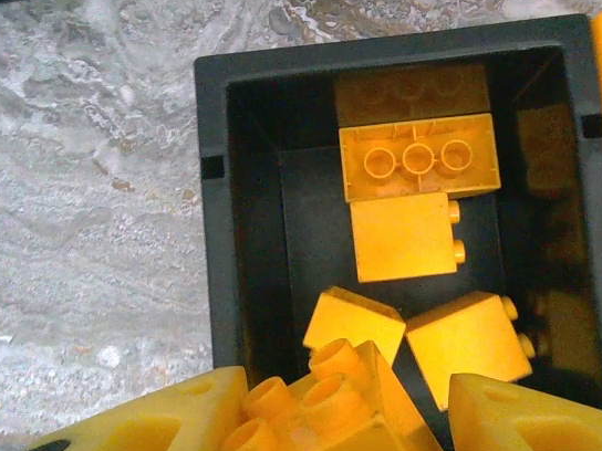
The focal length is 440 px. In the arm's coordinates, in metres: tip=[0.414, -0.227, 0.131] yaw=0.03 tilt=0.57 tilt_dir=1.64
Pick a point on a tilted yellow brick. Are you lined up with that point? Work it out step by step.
Tilted yellow brick: at (318, 432)
Spot straight below the gripper: (351, 395)
Offset right in the picture ≈ -0.004 m
Offset up in the picture ≈ 0.001 m
Picture right, in the arm's axes = (cos(yaw), sin(yaw)) = (cos(0.03), sin(0.03)) = (1.000, 0.030)
Picture up, in the arm's axes = (-sin(yaw), cos(yaw)) = (-0.030, 1.000)
Move = offset right * picture right + offset up * picture up = -0.004 * (1.000, 0.030) + 0.001 * (-0.030, 1.000) = (-0.004, 0.001) m
Goal = tip + move = (0.414, -0.227) + (-0.004, 0.001) = (0.410, -0.226) m
Distance to move = sqrt((-0.004)^2 + 0.001^2) = 0.004 m
Lined up (within 0.02 m)? 0.004 < 0.02, so yes
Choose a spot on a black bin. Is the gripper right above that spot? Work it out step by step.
Black bin: at (213, 188)
Spot straight below the gripper: (351, 395)
Offset right in the picture ≈ -0.041 m
Offset up in the picture ≈ 0.052 m
Picture right, in the arm's axes = (cos(yaw), sin(yaw)) = (cos(0.03), sin(0.03)) = (1.000, 0.030)
Picture up, in the arm's axes = (-sin(yaw), cos(yaw)) = (-0.030, 1.000)
Move = offset right * picture right + offset up * picture up = -0.041 * (1.000, 0.030) + 0.052 * (-0.030, 1.000) = (-0.043, 0.051) m
Goal = tip + move = (0.414, -0.227) + (-0.043, 0.051) = (0.371, -0.176) m
Distance to move = sqrt((-0.043)^2 + 0.051^2) = 0.067 m
Lined up (within 0.02 m)? 0.067 >= 0.02, so no
